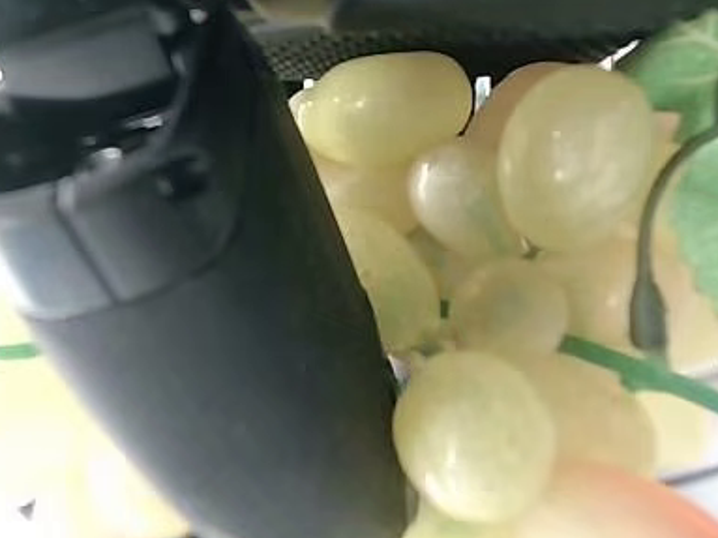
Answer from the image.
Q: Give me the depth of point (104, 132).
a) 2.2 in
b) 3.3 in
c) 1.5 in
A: a
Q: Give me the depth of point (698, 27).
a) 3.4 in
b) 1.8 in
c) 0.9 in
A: a
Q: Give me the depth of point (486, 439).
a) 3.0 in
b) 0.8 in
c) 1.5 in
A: a
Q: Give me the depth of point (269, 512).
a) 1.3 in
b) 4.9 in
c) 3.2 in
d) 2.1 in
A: c
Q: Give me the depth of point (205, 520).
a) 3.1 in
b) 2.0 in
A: a
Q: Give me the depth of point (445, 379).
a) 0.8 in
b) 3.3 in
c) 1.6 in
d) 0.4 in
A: b
